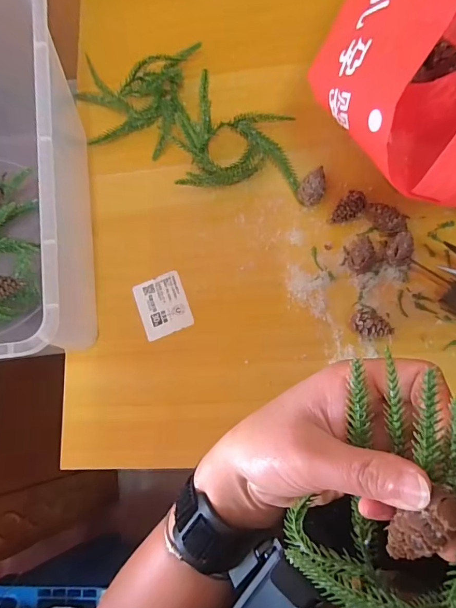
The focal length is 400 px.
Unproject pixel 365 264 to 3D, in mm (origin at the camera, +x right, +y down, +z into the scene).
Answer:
(118, -33, 336)

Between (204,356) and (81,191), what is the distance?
22.1 centimetres

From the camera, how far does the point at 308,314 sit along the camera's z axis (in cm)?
35.8

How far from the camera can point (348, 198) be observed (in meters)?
0.357

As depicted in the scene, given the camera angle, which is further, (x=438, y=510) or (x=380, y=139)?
(x=380, y=139)

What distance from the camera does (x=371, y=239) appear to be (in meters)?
0.361

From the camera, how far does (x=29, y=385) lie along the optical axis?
616 millimetres

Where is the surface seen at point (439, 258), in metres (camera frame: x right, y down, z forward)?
(0.187, -0.040, 0.344)

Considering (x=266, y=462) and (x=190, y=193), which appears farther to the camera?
(x=190, y=193)

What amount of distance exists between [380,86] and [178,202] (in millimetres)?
230

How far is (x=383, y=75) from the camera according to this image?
0.776 feet

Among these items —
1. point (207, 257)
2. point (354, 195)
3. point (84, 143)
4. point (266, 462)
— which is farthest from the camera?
point (84, 143)

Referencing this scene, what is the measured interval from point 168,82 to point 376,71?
0.882ft

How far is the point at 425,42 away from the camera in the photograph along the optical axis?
0.714ft

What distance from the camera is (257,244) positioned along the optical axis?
0.385 metres

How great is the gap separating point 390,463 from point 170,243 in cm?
31.7

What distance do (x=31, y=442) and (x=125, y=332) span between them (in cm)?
34.8

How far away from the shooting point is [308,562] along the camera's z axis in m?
0.160

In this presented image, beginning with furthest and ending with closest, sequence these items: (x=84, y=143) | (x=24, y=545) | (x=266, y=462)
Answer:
(x=24, y=545)
(x=84, y=143)
(x=266, y=462)

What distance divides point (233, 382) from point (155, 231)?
17.5cm

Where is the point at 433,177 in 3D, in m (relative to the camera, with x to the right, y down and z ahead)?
(0.127, -0.077, 0.243)

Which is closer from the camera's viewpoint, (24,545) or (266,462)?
(266,462)

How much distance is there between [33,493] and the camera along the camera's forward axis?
2.012ft
